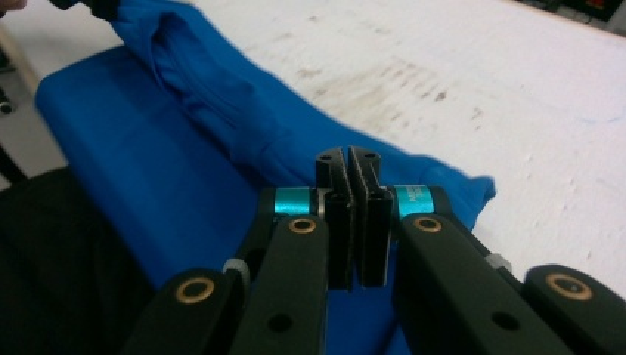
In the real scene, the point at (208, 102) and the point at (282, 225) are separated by 14.0 cm, point to point.
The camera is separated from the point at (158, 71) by 20.3 cm.
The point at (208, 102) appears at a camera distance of 18.9 cm.
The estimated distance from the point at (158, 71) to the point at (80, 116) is 6.6 cm.
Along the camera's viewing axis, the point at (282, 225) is 7.3 cm out.
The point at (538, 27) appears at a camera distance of 37.8 cm.
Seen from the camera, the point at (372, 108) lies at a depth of 25.7 cm.
